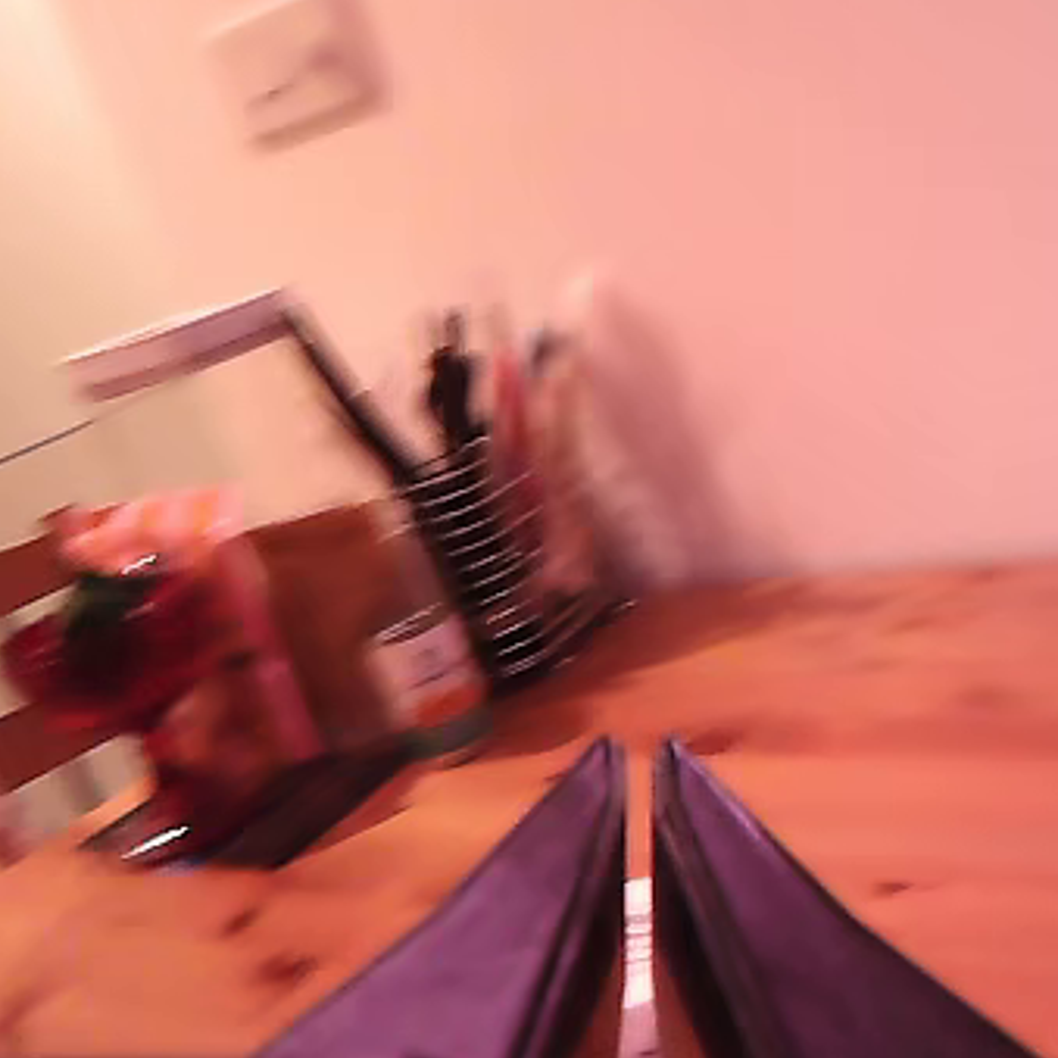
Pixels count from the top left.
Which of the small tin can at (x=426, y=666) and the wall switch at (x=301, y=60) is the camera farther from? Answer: The wall switch.
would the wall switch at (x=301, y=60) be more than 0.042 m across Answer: Yes.
